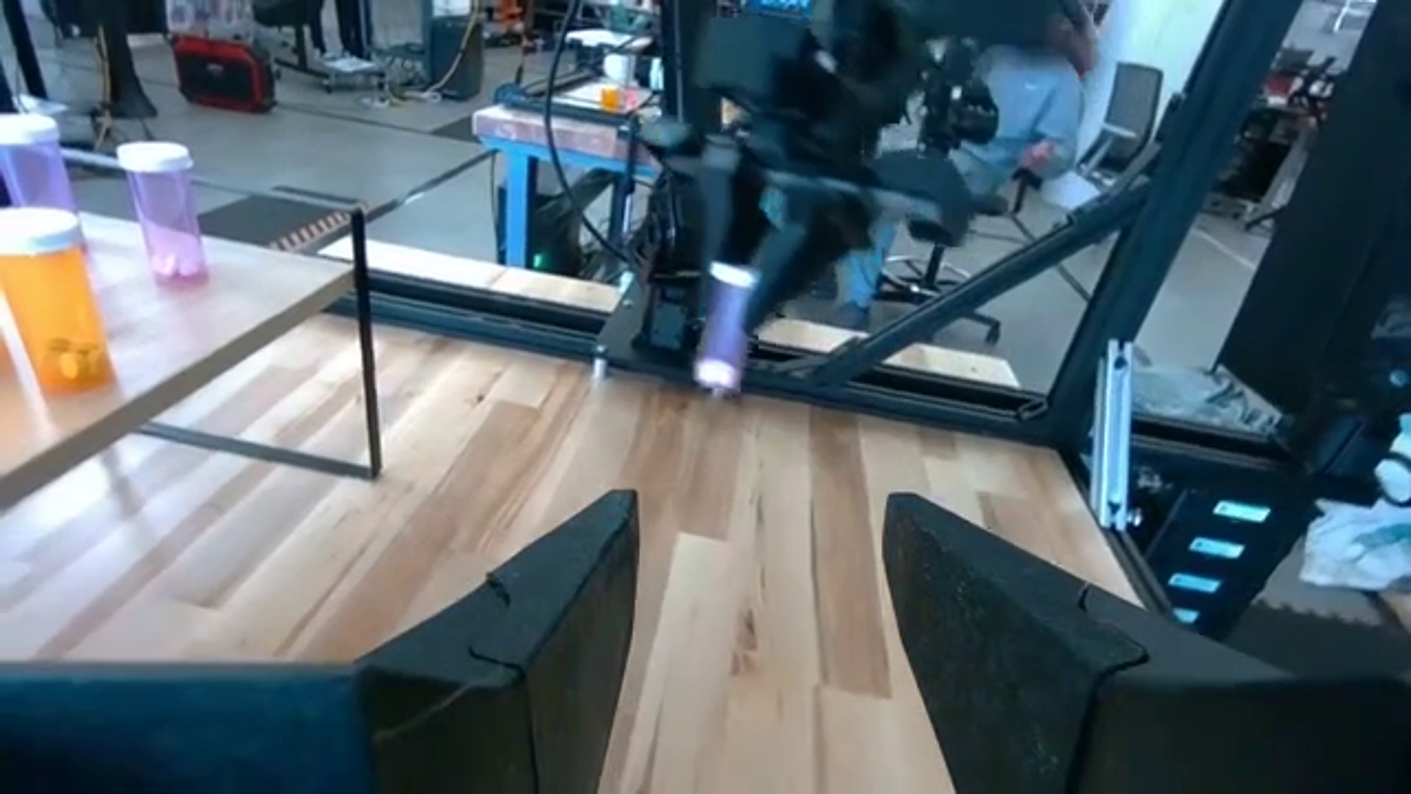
nearer item, the orange medicine bottle at (x=51, y=298) vs the pink white-capped medicine bottle at (x=155, y=162): The orange medicine bottle
the pink white-capped medicine bottle at (x=155, y=162) major axis length: 65 millimetres
